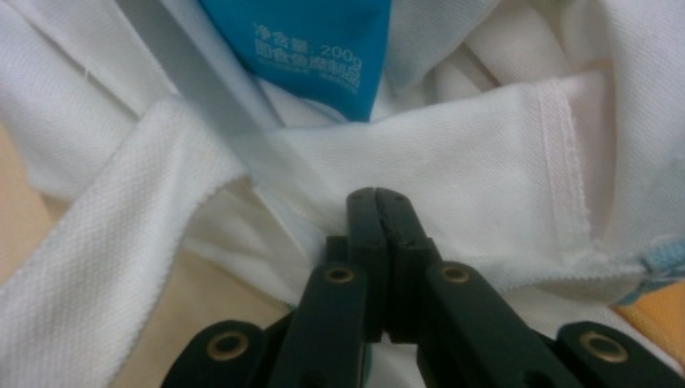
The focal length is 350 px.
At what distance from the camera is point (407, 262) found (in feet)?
0.250

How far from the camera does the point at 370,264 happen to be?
0.076 meters
